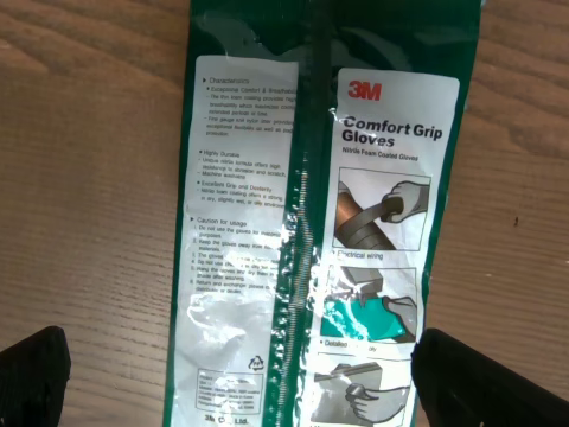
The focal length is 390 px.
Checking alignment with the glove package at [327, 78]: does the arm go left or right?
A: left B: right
B

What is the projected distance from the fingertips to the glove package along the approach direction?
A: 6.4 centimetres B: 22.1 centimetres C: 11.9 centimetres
C

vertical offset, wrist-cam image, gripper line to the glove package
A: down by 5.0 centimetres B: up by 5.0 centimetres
B

